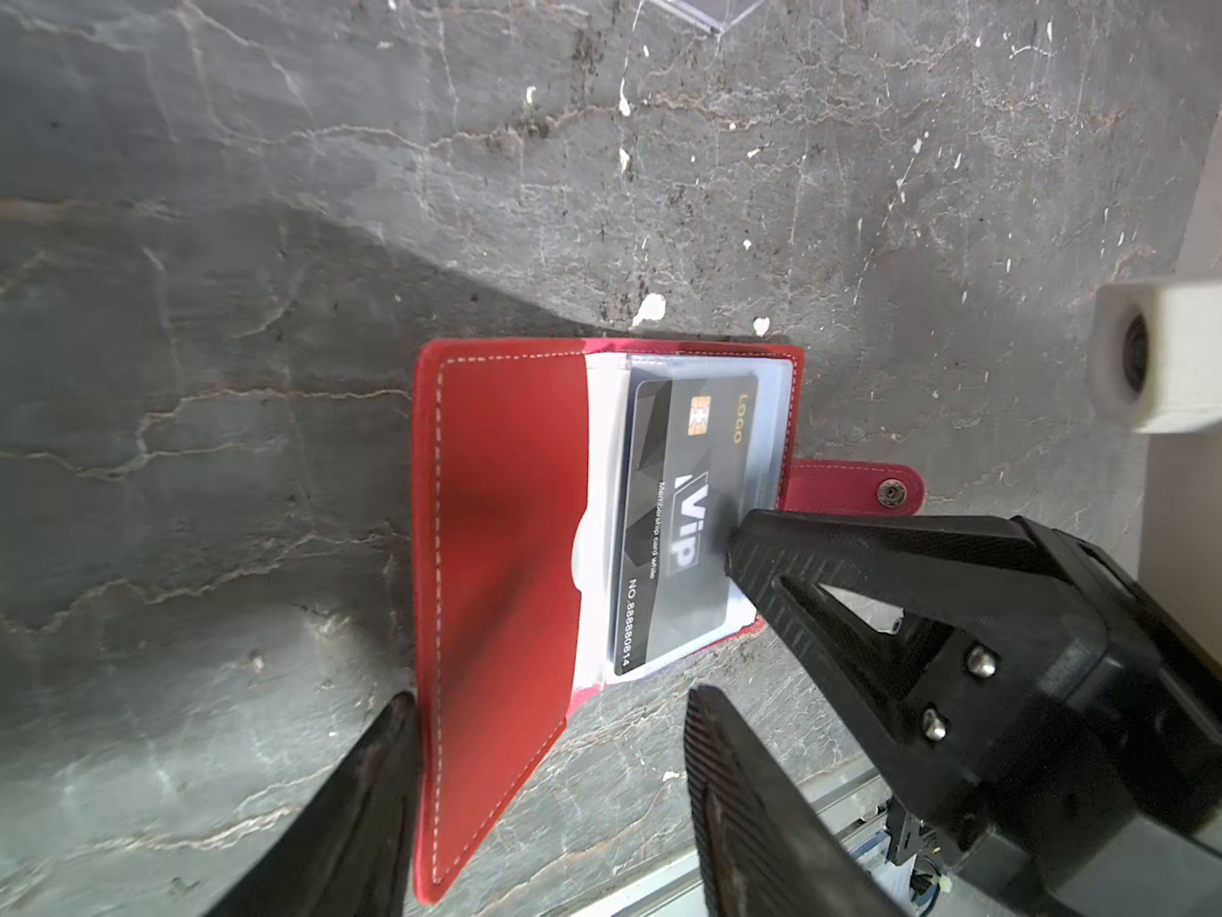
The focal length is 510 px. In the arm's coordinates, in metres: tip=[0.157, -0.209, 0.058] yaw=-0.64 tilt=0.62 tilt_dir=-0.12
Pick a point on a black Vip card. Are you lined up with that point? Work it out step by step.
Black Vip card: at (674, 516)
Spot straight below the gripper: (499, 668)
Gap right in the image ≈ 0.066 m
Gap up in the image ≈ 0.017 m
Image right, in the arm's axes = (cos(yaw), sin(yaw)) = (cos(-0.64), sin(-0.64)) = (0.802, -0.597)
Image up, in the arm's axes = (-sin(yaw), cos(yaw)) = (0.597, 0.802)
Move = gap right × image right + gap up × image up = 0.066 × (0.802, -0.597) + 0.017 × (0.597, 0.802) = (0.063, -0.026) m
Target = tip + move = (0.157, -0.209) + (0.063, -0.026) = (0.220, -0.235) m
Length of the move = √(0.063² + (-0.026)²) = 0.068 m
Lined up (within 0.02 m)? 0.068 ≥ 0.02, so no
